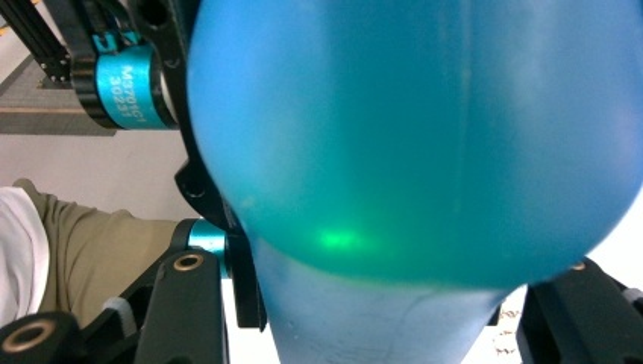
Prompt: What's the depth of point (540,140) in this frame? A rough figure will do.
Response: Around 43 millimeters.

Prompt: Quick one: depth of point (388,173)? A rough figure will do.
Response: Around 45 millimeters.

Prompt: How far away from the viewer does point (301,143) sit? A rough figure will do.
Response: Around 45 millimeters.

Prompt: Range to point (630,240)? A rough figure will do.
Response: Around 272 millimeters.

